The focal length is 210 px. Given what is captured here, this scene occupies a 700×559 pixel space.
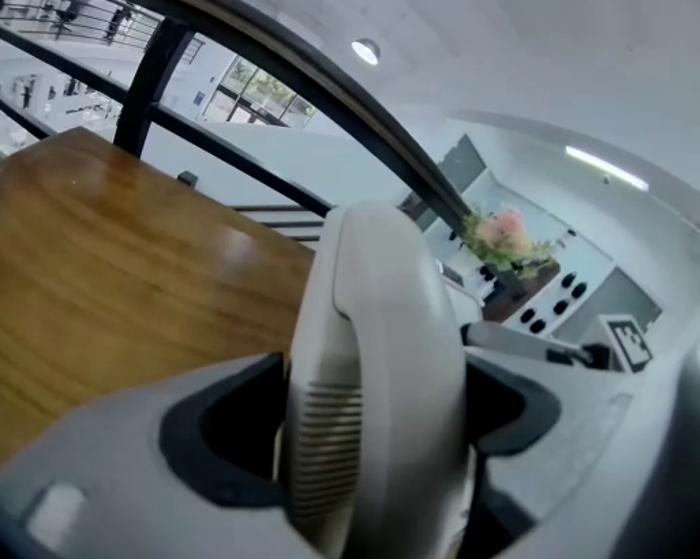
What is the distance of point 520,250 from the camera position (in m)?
0.356

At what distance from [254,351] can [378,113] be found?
516 millimetres

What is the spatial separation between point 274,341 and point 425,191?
547mm

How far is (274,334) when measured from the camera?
0.940ft

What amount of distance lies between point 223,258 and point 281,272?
112 mm

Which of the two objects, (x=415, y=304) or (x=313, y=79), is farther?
(x=313, y=79)

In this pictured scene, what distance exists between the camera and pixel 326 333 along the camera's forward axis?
0.097 metres

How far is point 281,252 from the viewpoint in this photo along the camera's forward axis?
1.392ft

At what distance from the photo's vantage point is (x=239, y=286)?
29.5cm

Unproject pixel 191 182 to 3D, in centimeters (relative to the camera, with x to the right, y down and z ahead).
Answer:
(-115.9, -67.2, 118.4)

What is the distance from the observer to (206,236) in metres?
0.303

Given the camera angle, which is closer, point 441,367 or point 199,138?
point 441,367

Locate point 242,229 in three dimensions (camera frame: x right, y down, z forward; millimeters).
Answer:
(-217, -96, 379)

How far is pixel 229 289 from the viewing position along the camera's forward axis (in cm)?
27.9

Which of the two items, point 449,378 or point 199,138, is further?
point 199,138

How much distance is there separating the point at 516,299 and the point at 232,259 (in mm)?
1755

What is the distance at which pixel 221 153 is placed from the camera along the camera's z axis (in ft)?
1.195

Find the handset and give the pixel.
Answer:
(381, 341)
